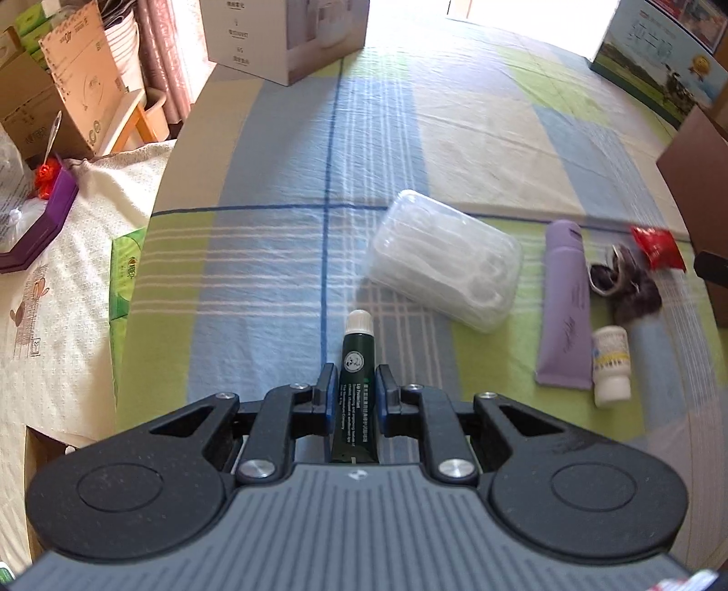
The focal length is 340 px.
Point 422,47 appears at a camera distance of 14 inches.
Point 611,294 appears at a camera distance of 7 inches.
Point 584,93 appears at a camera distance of 14 inches.
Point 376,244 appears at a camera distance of 7 inches.
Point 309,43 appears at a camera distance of 10 inches.
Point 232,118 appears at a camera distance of 10 inches.
